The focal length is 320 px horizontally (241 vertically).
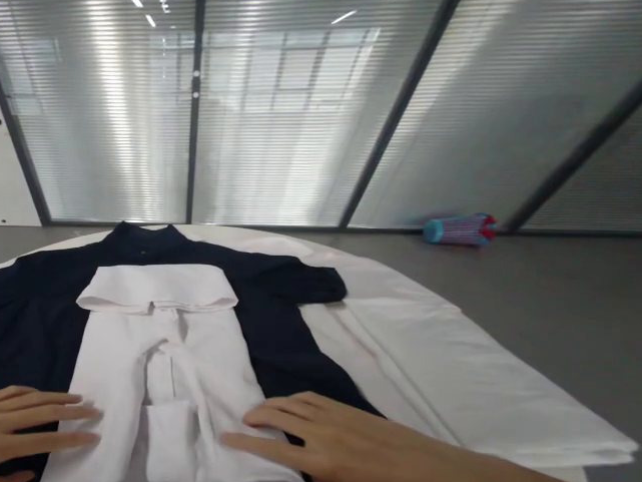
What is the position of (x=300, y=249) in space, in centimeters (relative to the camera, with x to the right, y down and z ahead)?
(-3.7, 2.1, 67.4)

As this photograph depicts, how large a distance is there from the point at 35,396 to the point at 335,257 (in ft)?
1.870

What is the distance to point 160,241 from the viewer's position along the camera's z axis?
1.932 ft

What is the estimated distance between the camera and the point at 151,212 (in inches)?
202.07

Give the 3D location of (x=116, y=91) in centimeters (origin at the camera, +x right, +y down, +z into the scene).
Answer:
(-206.1, -221.1, 312.9)

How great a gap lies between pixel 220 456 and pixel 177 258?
0.412 metres

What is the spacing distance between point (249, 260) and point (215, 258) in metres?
0.062

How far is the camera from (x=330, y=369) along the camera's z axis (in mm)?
381

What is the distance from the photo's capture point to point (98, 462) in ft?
0.589

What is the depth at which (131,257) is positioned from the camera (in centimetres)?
51.7

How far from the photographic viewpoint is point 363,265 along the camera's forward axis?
67.8cm

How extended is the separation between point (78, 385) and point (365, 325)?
0.363m

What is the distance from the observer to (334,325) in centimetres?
47.1

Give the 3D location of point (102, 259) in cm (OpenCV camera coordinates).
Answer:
(-37.1, 3.6, 48.8)

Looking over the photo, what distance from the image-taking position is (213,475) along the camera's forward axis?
224mm

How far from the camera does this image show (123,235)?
57.2 cm
